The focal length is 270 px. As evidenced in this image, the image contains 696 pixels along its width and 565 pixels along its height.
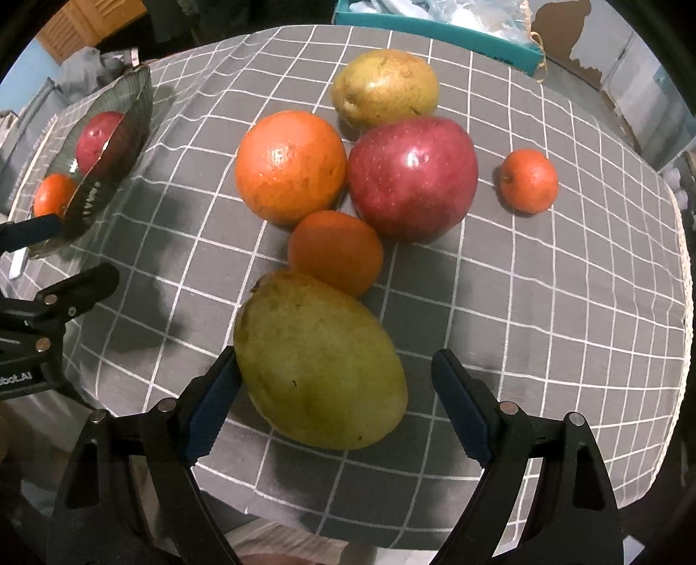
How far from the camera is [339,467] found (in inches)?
4.35

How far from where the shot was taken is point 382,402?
0.274 ft

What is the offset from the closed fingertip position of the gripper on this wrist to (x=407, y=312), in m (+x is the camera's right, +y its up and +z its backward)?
(0.039, 0.019, -0.017)

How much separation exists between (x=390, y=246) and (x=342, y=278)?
5.3 cm

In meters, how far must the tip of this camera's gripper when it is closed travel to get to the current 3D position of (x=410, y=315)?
0.05

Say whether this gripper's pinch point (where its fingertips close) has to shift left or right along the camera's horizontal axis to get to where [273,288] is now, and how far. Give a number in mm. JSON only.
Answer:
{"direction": "left", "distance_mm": 23}

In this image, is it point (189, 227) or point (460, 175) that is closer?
point (460, 175)

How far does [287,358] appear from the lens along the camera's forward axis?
0.08 m

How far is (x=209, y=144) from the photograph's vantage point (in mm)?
164

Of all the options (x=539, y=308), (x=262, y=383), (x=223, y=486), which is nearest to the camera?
(x=262, y=383)

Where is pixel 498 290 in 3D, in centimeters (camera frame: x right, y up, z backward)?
(10.2, -0.6, -14.7)

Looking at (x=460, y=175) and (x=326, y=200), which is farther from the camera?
(x=326, y=200)

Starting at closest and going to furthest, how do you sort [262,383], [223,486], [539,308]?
[262,383] < [223,486] < [539,308]

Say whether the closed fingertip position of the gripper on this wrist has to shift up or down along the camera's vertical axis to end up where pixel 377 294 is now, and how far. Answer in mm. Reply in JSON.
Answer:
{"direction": "up", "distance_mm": 29}

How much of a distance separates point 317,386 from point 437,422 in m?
0.09

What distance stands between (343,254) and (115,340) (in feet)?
0.50

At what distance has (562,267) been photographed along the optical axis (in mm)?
146

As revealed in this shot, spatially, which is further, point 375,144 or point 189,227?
point 189,227

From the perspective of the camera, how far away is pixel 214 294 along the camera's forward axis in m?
0.15

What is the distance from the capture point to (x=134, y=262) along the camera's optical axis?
0.470 ft

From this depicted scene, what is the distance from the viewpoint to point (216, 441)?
11.7 cm

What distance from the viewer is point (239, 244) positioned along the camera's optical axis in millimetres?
156

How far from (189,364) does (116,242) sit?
105 millimetres

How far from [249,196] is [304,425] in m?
0.10

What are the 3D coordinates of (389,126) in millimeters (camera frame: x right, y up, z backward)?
(24, 69, -103)

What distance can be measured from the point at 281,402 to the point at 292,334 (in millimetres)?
23

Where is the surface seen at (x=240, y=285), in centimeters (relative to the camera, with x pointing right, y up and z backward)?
(-5.6, -0.3, -15.0)
